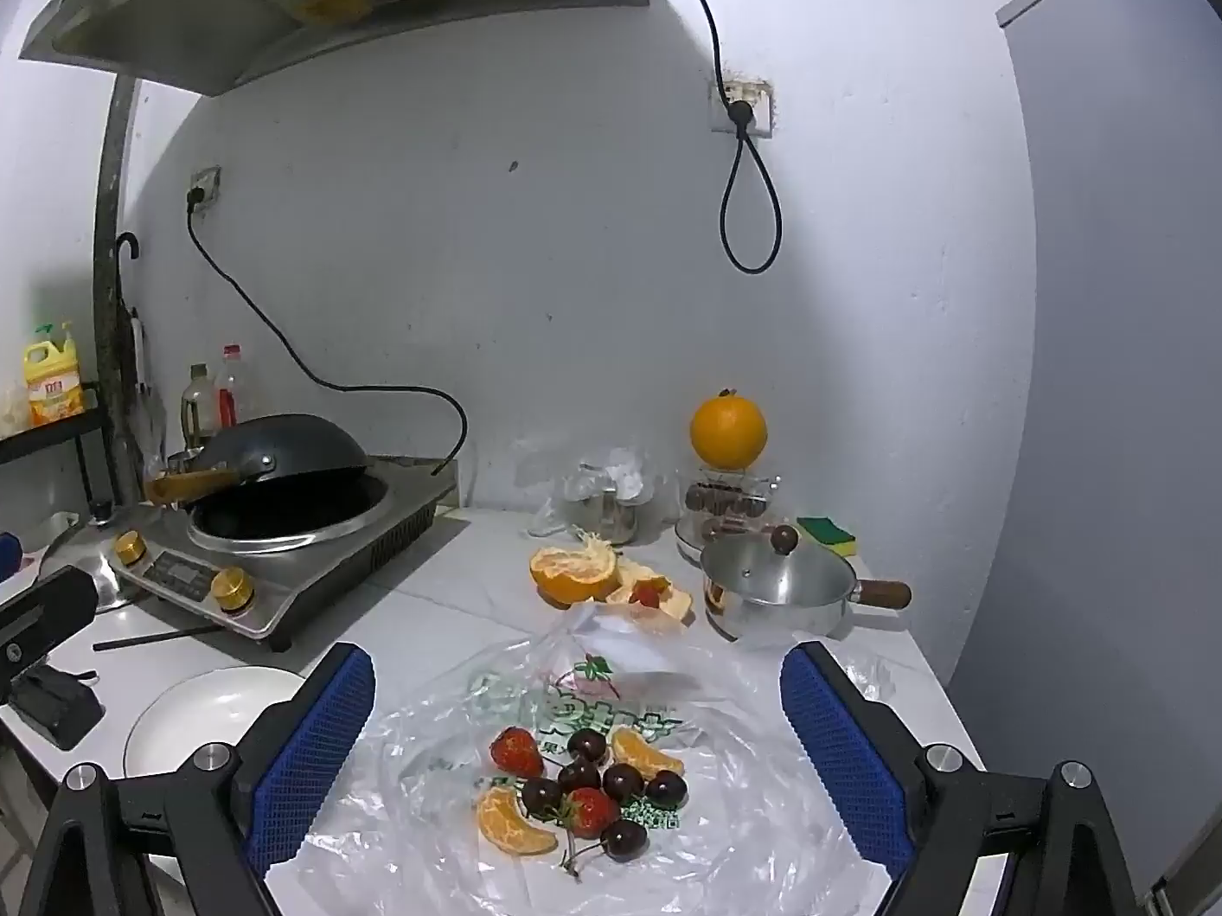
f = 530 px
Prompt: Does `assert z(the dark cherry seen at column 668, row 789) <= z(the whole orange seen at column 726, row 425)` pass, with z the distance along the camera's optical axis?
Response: yes

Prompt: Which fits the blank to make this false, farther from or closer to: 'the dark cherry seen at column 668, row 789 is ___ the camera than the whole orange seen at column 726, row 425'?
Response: farther from

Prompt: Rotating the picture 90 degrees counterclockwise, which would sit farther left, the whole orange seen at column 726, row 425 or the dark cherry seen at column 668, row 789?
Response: the whole orange

